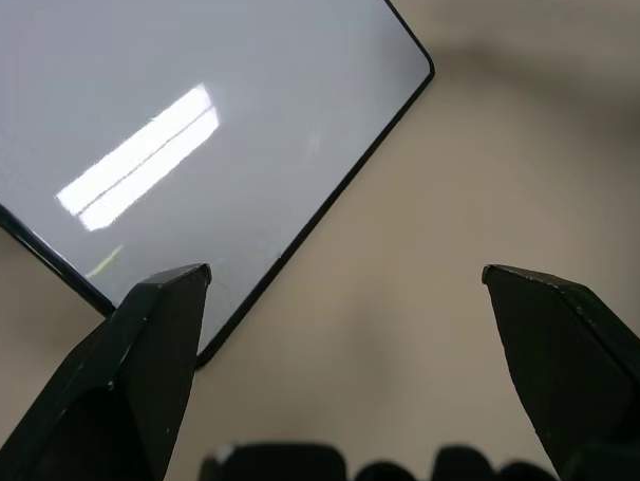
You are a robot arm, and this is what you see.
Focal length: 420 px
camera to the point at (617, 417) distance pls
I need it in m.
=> roughly 0.060 metres
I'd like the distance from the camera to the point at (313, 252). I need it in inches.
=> roughly 9.0 inches
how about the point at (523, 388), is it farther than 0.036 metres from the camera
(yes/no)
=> yes
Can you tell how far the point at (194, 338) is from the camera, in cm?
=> roughly 9.2 centimetres
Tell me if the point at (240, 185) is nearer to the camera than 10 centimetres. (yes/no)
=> no
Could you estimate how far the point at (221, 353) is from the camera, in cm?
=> roughly 19.4 centimetres
